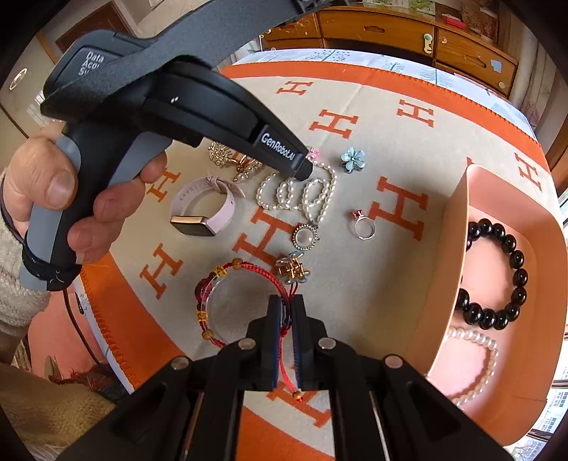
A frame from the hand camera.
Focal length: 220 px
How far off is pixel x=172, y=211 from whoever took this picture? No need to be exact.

roughly 19 centimeters

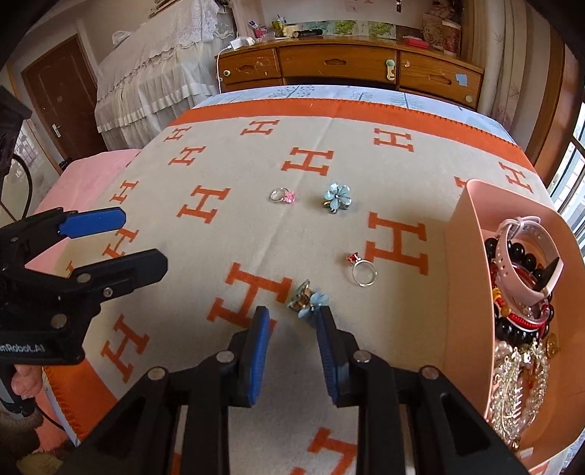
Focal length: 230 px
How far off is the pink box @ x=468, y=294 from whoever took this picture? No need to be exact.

roughly 9 centimeters

